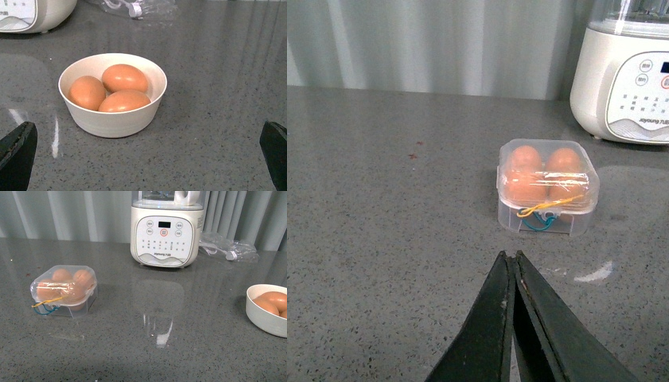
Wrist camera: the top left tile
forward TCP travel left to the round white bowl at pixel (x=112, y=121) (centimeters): 12.8
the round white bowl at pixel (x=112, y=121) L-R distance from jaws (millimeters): 17 to the left
